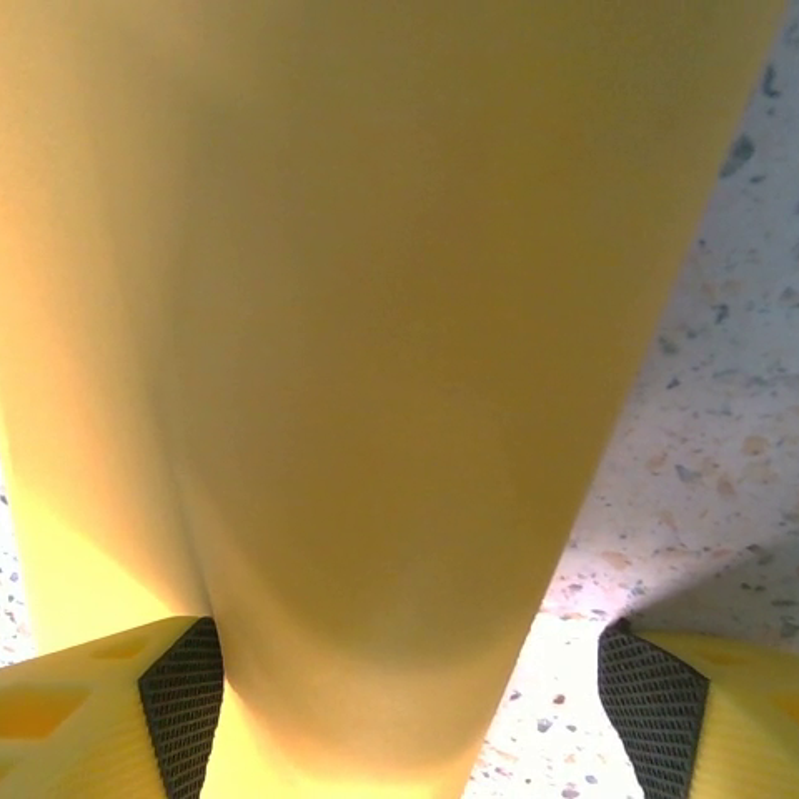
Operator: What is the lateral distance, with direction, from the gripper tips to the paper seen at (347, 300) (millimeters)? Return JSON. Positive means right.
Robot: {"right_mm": -9}
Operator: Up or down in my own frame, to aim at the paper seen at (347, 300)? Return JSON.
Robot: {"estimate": "up"}
